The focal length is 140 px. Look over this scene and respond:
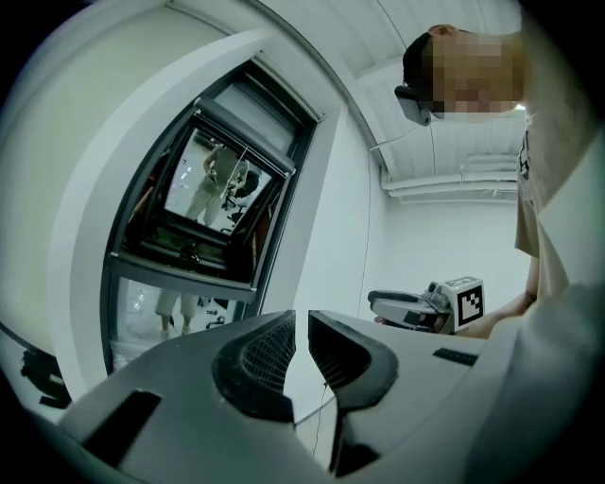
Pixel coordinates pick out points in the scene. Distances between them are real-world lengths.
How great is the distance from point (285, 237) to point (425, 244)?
74.23 inches

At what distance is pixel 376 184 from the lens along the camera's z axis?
1601 mm

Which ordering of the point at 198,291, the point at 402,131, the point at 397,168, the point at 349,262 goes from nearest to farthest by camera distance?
the point at 198,291
the point at 349,262
the point at 402,131
the point at 397,168

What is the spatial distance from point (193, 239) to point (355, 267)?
138.2cm

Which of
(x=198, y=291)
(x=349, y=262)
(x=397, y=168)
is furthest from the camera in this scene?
(x=397, y=168)

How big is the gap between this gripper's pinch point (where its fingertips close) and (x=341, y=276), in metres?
0.895

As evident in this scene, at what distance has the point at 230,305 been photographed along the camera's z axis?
38.13 inches

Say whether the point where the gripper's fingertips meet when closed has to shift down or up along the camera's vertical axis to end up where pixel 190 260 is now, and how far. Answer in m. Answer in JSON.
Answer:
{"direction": "down", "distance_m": 0.067}

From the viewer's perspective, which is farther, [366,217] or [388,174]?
[388,174]

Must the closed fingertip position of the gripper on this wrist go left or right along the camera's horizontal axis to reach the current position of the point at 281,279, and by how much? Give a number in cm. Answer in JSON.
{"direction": "left", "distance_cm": 13.4}

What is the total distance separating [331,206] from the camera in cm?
83.3

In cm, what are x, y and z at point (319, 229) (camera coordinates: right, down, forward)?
(7.7, -7.4, 75.0)

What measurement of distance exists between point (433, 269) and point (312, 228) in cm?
178.8

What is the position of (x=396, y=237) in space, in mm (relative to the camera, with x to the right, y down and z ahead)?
(1333, -79, 1868)

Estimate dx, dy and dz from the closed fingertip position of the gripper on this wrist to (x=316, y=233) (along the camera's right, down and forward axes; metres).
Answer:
(0.052, -0.106, 0.623)

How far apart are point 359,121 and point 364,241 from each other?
1.385 meters

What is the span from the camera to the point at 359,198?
1.171 metres

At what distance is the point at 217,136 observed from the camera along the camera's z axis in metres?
0.641

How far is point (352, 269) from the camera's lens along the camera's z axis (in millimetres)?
1072

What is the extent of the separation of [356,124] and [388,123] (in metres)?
0.387

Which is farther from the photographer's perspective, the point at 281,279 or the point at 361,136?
the point at 361,136

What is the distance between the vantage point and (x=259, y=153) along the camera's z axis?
0.768 meters

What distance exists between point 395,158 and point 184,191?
244.5cm

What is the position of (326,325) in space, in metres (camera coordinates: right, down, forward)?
(0.014, 0.051, 0.081)

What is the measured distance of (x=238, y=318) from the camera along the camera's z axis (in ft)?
2.776

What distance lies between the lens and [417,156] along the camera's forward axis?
1.442 meters
